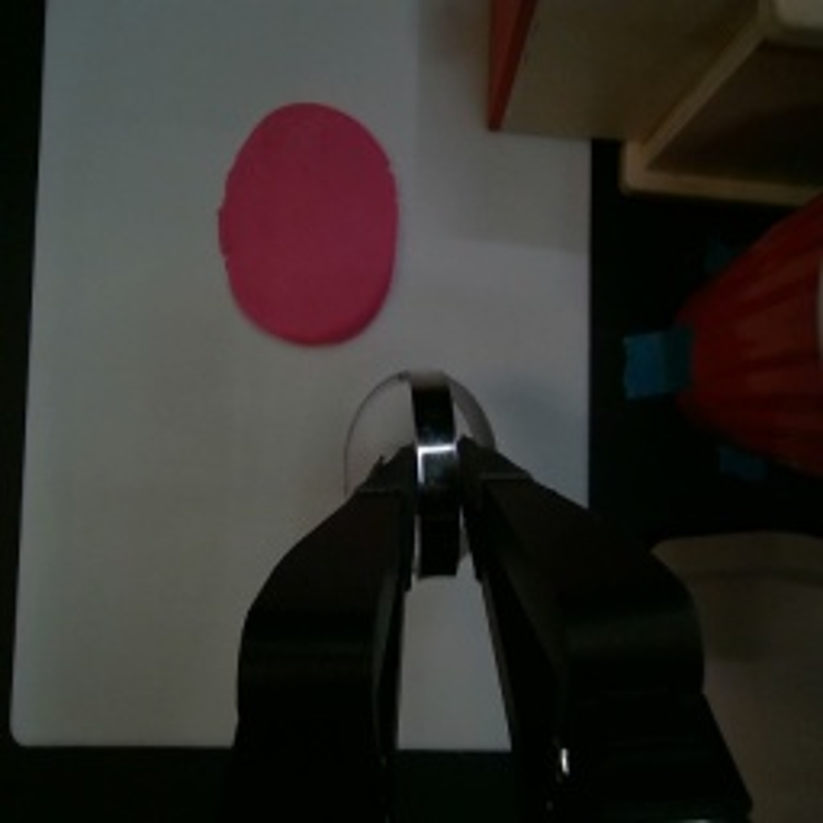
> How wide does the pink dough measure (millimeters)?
85
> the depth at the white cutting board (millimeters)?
237
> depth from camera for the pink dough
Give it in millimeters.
240
